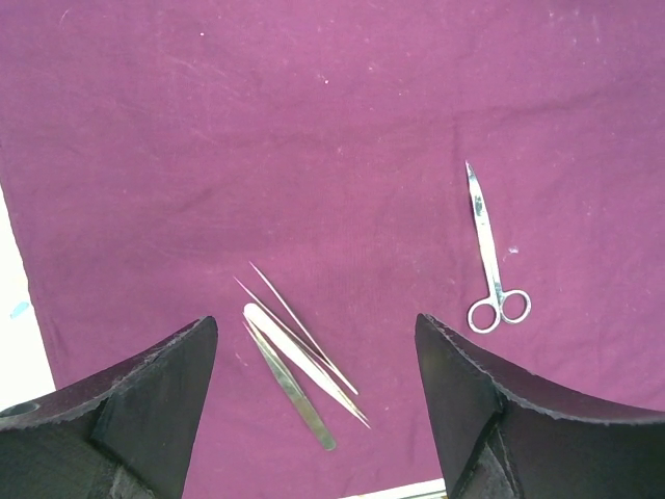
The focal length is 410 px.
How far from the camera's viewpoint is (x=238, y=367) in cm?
30.0

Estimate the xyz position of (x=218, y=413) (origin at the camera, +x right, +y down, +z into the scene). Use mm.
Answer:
(-91, 121, 303)

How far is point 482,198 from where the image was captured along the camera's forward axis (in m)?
0.304

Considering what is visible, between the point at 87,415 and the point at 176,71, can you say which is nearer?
the point at 87,415

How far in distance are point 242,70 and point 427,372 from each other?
23.0cm

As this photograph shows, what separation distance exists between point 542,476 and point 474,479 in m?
0.032

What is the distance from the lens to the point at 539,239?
1.039 ft

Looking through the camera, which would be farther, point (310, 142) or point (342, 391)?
point (342, 391)

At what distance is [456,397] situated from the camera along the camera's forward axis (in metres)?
0.100

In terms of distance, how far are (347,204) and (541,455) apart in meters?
0.241

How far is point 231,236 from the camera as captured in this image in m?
0.284

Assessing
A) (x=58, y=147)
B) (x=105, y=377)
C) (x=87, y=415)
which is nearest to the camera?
(x=87, y=415)

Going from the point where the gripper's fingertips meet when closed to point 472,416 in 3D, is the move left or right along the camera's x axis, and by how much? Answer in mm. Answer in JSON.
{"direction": "right", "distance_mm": 38}

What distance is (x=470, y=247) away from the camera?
309 mm

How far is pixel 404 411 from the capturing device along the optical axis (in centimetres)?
32.5

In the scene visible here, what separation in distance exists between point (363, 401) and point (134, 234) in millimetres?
209

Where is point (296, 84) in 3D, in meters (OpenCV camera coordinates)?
(-0.029, -0.114, 0.273)

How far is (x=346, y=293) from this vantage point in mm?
302

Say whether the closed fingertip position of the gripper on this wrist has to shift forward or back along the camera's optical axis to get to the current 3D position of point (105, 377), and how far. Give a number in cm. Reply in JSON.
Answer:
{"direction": "back", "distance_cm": 5.7}

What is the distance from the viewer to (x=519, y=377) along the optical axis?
0.087 m

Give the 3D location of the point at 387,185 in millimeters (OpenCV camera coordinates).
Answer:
(34, -49, 293)

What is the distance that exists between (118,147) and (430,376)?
0.247 m

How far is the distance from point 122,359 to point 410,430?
228 mm

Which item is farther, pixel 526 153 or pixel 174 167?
pixel 526 153

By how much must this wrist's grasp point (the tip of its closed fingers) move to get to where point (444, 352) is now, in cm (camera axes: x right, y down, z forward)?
(3.7, 0.3, -3.7)

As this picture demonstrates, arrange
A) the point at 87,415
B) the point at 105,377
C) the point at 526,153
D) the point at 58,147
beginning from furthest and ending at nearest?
1. the point at 526,153
2. the point at 58,147
3. the point at 105,377
4. the point at 87,415

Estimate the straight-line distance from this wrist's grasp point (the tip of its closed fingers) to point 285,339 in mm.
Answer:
161
